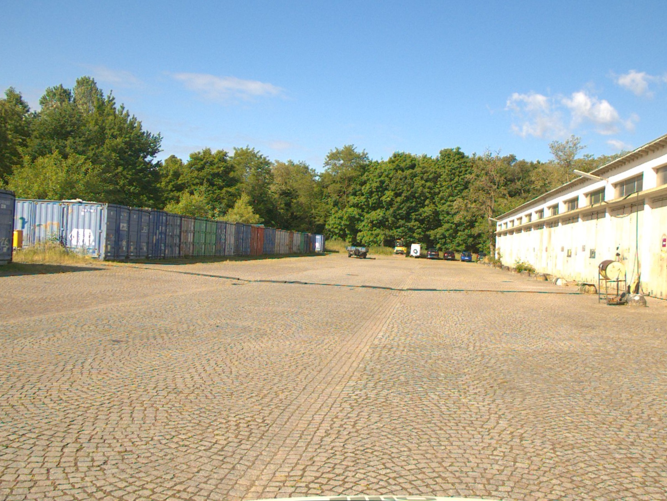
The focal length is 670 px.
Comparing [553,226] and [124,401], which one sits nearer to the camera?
[124,401]

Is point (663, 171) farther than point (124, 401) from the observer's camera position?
Yes

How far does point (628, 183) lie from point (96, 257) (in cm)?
2441

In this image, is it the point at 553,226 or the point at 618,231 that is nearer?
the point at 618,231

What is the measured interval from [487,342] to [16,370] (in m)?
7.38

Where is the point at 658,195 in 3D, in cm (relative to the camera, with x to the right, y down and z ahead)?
(1242, -200, 2551)

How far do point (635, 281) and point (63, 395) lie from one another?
2588 cm

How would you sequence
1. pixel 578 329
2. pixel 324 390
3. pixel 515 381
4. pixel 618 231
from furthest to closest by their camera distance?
pixel 618 231, pixel 578 329, pixel 515 381, pixel 324 390

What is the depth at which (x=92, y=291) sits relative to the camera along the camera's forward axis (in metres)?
17.6

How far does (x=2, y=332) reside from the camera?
977cm

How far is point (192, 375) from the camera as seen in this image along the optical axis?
288 inches

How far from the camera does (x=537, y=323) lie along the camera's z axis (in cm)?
1473

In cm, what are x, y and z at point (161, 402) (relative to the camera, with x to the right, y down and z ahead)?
(-154, 130, 607)

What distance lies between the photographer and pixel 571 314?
17.2 metres

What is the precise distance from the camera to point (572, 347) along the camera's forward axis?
10994mm

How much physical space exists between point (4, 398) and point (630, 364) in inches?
308

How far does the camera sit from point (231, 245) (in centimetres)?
5252

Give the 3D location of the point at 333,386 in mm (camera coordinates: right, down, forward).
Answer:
(1, 1437, 7477)

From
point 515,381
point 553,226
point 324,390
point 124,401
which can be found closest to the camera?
point 124,401

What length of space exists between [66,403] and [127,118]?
76.1 metres

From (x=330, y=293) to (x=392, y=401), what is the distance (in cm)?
1498

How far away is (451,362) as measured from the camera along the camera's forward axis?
363 inches

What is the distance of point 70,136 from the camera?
67.8 meters
